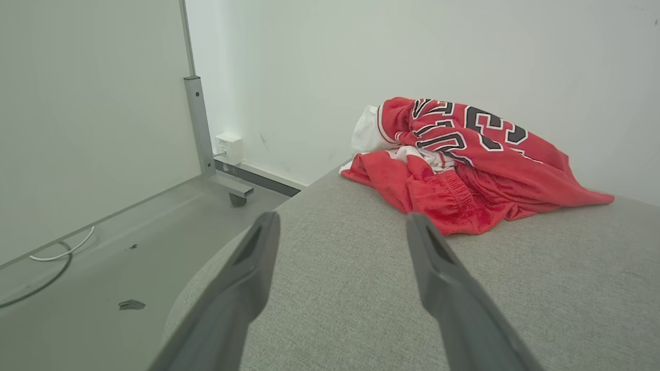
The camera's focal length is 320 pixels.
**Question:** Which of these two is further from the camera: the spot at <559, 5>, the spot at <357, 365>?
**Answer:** spot at <559, 5>

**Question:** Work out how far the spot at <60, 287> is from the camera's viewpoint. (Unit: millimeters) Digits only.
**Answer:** 698

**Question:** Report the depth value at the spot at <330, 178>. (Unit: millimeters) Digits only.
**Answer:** 488

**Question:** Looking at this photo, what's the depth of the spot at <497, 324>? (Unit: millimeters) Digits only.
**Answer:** 63

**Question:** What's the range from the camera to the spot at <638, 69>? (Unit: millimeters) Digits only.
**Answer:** 534

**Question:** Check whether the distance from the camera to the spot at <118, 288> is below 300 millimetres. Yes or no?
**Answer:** No

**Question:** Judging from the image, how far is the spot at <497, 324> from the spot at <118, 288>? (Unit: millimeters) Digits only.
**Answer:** 854

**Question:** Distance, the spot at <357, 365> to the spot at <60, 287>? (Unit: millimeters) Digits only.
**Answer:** 807

